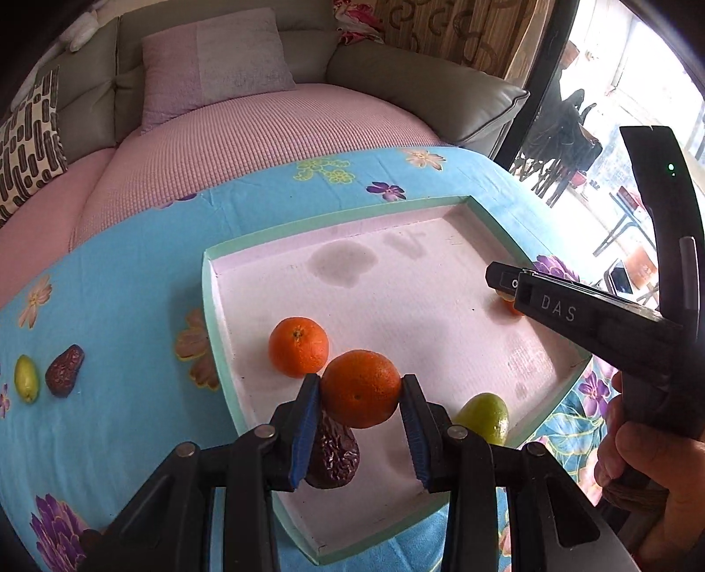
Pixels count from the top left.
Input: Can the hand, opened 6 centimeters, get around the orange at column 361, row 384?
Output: Yes.
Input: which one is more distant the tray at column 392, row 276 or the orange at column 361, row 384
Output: The tray is further.
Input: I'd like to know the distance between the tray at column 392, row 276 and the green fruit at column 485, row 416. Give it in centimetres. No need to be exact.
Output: Approximately 14 centimeters.
